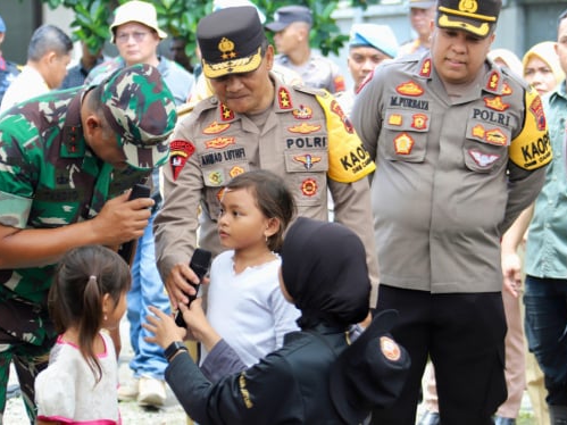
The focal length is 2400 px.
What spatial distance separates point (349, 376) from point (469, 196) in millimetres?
2890

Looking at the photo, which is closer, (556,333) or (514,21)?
(556,333)

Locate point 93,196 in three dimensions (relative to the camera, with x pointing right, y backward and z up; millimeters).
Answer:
(-662, -8385, 57)

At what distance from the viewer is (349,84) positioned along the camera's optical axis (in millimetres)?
32978

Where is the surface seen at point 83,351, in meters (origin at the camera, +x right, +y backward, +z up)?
(-0.70, -8.37, -0.48)

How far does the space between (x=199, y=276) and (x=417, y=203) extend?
190 centimetres

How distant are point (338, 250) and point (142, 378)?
22.9 ft

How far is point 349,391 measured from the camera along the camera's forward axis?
7.16 metres

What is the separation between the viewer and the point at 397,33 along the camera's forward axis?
34.6 metres

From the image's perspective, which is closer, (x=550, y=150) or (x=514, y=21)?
(x=550, y=150)

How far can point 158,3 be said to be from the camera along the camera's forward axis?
65.6 ft

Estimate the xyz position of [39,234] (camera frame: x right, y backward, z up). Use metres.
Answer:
(-0.82, -8.05, -0.07)

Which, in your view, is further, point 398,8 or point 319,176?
point 398,8

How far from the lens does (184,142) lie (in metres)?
8.91

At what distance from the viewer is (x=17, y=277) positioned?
8.49m

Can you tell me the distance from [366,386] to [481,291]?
2.92 meters

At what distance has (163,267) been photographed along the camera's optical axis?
28.5 feet

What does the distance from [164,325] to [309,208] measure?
1221mm

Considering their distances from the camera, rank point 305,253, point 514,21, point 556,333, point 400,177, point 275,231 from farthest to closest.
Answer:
point 514,21, point 556,333, point 400,177, point 275,231, point 305,253

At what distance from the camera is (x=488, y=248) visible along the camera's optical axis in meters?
10.1

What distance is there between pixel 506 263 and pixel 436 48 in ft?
5.49

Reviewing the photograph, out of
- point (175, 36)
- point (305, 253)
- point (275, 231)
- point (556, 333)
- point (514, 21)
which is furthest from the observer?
point (514, 21)

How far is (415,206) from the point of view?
993cm
